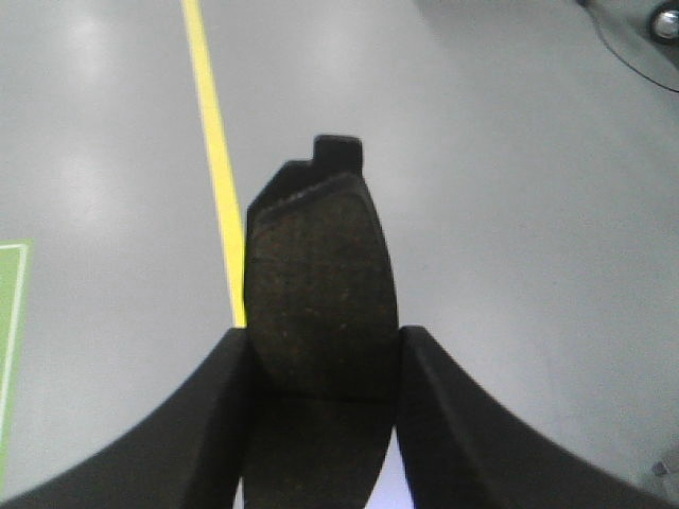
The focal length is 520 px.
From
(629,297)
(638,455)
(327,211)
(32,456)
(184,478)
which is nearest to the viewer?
(184,478)

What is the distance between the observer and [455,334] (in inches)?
50.21

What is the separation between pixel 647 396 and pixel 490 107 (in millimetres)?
1021

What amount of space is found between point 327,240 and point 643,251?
1.661 m

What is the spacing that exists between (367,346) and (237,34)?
194.3cm

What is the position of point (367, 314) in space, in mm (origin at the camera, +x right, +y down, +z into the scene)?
(9, 19, 117)

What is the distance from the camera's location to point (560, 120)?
6.005 ft

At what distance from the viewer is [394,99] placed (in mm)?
1804

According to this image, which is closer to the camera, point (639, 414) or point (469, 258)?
point (639, 414)

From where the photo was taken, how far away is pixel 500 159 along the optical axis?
1.668m

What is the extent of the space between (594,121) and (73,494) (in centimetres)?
209.0

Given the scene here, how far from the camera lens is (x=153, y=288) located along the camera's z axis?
4.025ft

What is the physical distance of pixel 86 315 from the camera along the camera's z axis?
46.36 inches

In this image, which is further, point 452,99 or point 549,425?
point 452,99

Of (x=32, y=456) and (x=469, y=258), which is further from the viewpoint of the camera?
(x=469, y=258)

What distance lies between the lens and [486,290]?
1361 mm

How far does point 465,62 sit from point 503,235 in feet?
2.717

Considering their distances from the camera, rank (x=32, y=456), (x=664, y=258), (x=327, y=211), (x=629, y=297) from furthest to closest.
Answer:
(x=664, y=258)
(x=629, y=297)
(x=32, y=456)
(x=327, y=211)

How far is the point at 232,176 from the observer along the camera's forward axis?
146.9 centimetres

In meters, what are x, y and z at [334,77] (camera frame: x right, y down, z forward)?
(0.032, -0.534, 1.818)

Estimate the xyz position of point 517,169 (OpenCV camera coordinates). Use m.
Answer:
(0.608, -0.198, 1.663)

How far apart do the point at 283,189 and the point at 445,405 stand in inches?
2.35

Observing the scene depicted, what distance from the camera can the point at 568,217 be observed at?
1552 millimetres
